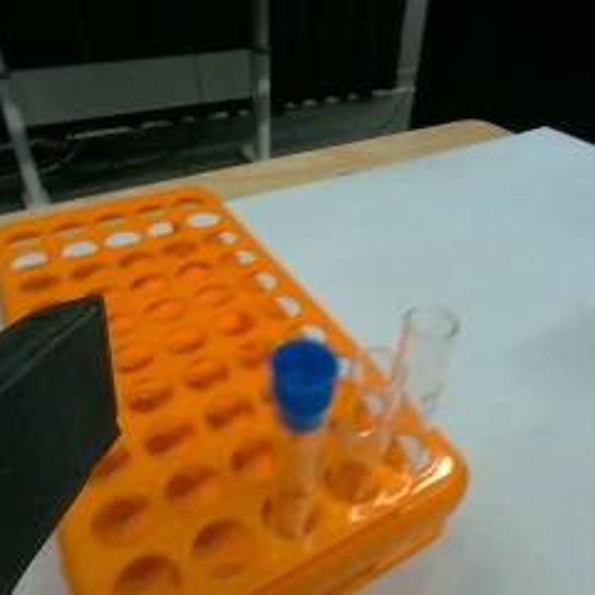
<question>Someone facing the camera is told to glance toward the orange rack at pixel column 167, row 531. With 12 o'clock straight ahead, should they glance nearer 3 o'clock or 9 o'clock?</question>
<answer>3 o'clock.</answer>
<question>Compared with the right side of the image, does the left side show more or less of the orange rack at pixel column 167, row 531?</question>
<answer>More.</answer>
